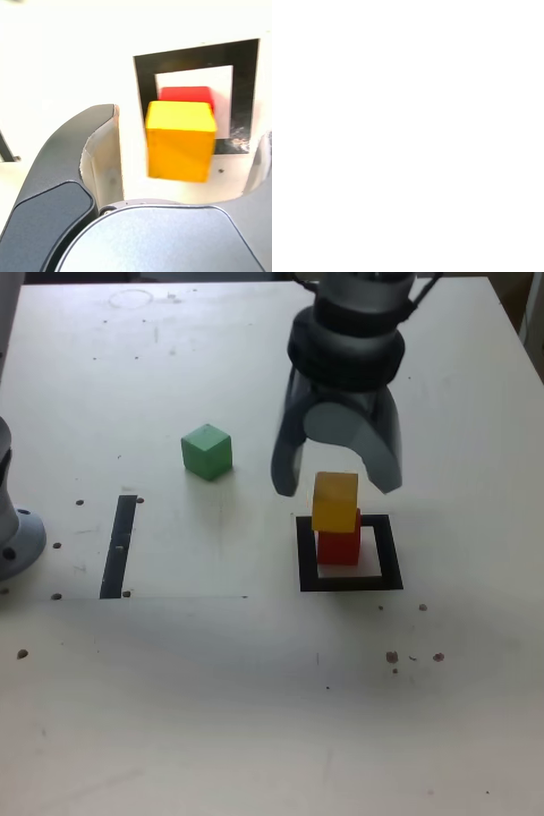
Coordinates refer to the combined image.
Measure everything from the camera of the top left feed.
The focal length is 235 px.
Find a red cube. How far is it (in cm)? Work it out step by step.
Position in the image: (186, 94)
Edges: (163, 87), (214, 101)
Size in the image = √((214 − 163)² + (101 − 87)²) = 53 px
Physical size ≈ 4.5 cm
Depth = focal length × physical size / size in the image = 235 × 4.5 / 53 = 20.0 cm
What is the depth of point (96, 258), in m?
0.051
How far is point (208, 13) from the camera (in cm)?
17.4
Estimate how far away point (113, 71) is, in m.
0.212
